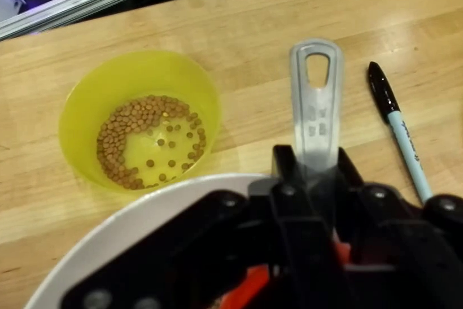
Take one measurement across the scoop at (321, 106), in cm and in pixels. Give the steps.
Actual size ≈ 1.8 cm
Opposite edges: (292, 106), (340, 106)
Apparent size = 340 - 292 = 48 px
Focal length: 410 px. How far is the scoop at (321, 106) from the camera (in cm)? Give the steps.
Distance = focal length · actual size / apparent size = 410 · 1.8 / 48 = 15.4 cm
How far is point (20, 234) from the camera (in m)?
0.31
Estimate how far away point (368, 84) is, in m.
0.35
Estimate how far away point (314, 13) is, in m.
0.39
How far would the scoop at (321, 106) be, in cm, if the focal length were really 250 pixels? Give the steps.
Distance = focal length · actual size / apparent size = 250 · 1.8 / 48 = 9.4 cm
